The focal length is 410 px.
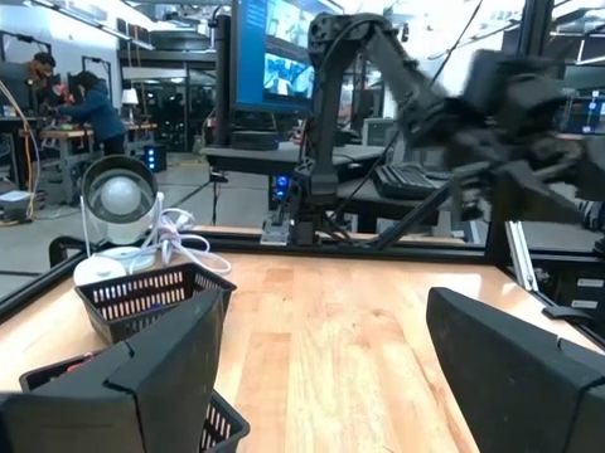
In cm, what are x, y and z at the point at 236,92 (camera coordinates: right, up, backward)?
(-18.6, 37.5, -113.7)

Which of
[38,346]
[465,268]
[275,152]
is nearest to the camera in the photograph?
[38,346]

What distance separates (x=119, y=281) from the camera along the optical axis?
49.9cm

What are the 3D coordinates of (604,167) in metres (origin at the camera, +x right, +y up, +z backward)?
(0.269, 0.052, -0.372)

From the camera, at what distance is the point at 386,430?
346 millimetres

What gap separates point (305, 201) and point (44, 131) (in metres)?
3.905

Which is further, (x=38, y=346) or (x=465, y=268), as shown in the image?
(x=465, y=268)

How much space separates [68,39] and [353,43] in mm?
5350

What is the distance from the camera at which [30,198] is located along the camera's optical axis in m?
3.667

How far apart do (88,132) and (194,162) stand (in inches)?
60.87

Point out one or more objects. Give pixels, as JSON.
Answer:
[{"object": "baskets", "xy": [151, 300]}]

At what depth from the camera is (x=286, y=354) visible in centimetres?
45.2

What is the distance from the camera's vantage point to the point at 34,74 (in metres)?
3.648

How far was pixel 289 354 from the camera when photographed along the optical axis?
453 mm

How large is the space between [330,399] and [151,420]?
1.146ft

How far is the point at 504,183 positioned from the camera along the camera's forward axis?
1.260ft

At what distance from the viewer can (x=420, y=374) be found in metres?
0.429

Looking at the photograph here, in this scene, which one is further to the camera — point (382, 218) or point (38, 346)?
point (382, 218)
